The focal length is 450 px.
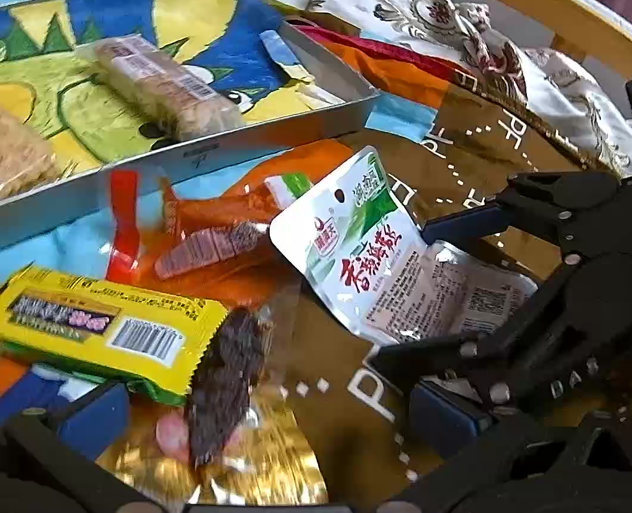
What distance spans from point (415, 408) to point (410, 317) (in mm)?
95

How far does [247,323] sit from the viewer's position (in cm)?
18.1

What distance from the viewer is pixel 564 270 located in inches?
6.50

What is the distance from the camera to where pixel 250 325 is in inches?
7.19

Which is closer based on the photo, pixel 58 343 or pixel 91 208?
pixel 58 343

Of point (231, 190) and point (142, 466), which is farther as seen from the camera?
point (231, 190)

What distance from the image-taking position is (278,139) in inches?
11.21

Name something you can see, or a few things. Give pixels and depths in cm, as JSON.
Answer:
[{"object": "yellow bar", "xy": [100, 323], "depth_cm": 15.6}, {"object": "shallow grey tin tray", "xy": [207, 153], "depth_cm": 24.5}, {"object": "orange packet", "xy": [219, 234], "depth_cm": 21.1}, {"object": "patterned pillow", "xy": [446, 19], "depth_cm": 43.4}, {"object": "dark jerky packet", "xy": [225, 383], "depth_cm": 15.8}, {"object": "gold packet", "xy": [231, 466], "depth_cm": 14.0}]

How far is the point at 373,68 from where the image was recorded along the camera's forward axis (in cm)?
37.2

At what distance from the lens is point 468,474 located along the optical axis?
0.069m

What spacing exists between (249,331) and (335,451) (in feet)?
0.200

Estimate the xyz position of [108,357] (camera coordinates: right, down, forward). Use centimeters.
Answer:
(-7.4, 3.6, 14.4)

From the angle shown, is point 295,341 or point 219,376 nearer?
point 219,376

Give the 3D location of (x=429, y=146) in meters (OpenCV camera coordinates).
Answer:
(0.096, -0.092, 0.354)

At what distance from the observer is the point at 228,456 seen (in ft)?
0.468

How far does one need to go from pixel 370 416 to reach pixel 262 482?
60mm

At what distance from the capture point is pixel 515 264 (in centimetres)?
27.6

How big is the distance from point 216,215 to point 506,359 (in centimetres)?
14.7
